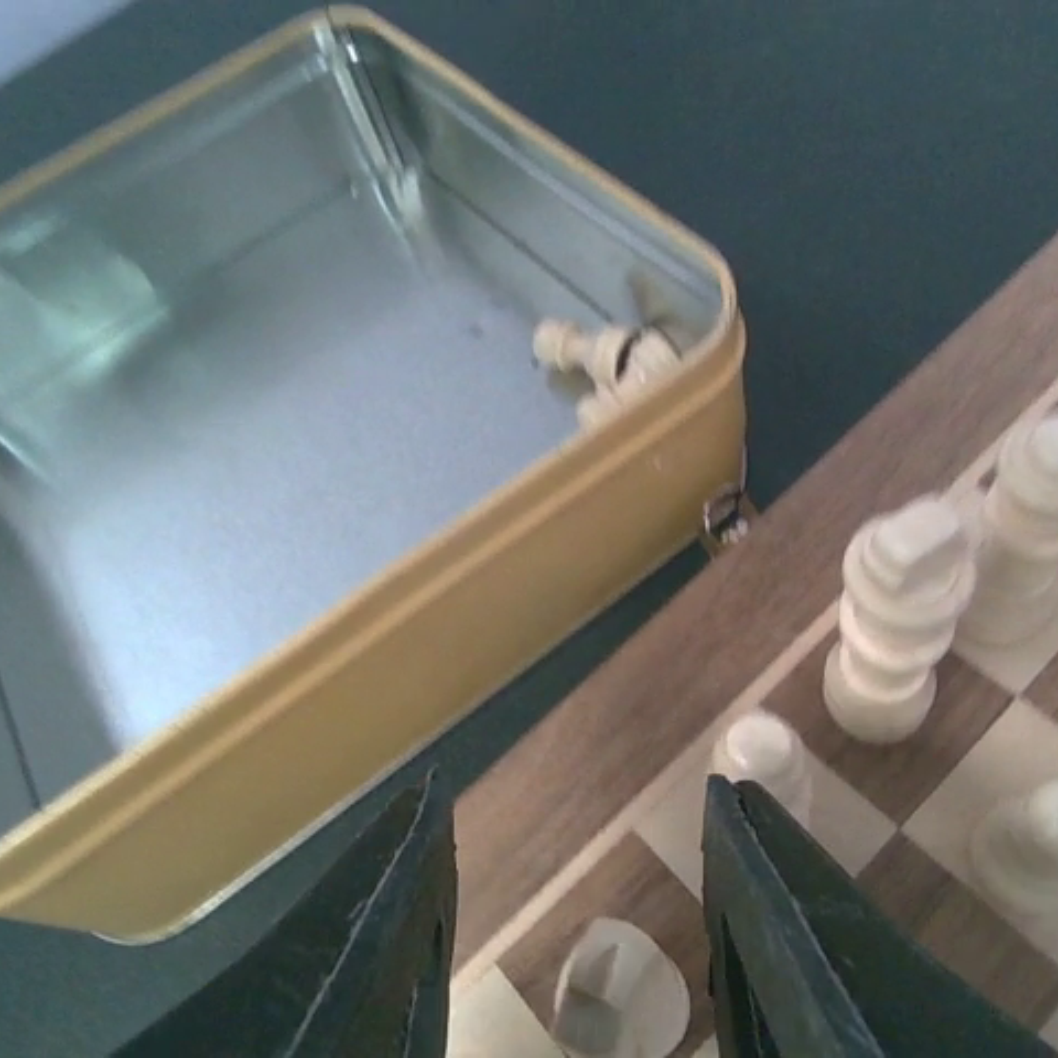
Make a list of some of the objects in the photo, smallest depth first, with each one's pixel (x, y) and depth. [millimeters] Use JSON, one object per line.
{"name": "white chess piece", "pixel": [909, 571], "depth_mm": 103}
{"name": "white chess piece", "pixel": [759, 746], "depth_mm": 106}
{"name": "white chess piece", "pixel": [618, 995], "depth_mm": 132}
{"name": "white chess piece", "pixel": [596, 408], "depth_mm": 208}
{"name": "white chess piece", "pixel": [611, 355], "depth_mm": 208}

